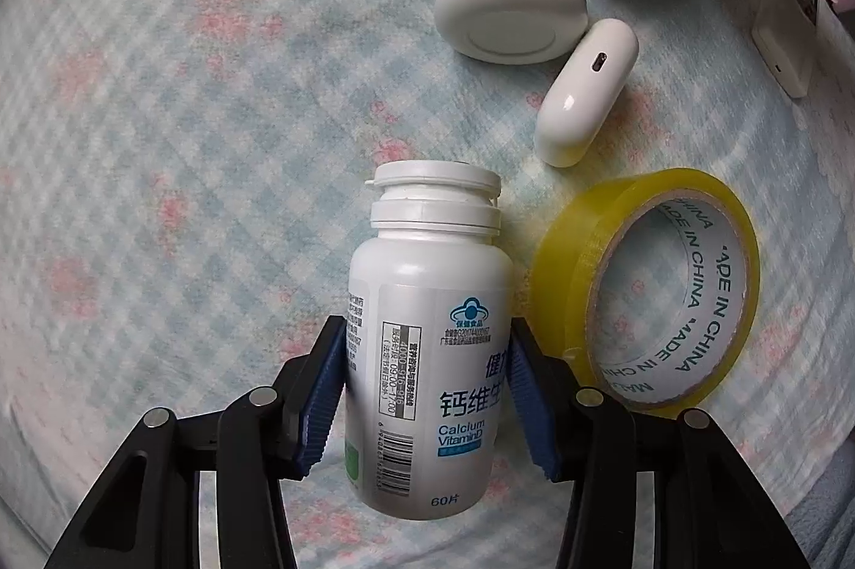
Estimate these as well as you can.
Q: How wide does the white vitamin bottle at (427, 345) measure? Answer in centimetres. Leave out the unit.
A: 4.4
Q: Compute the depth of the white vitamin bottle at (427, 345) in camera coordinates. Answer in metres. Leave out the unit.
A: 0.089
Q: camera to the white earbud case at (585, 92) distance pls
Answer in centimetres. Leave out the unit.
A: 10.5
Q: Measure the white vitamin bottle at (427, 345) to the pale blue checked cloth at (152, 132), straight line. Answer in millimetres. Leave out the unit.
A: 149
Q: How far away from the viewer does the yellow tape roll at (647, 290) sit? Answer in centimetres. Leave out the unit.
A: 14.9
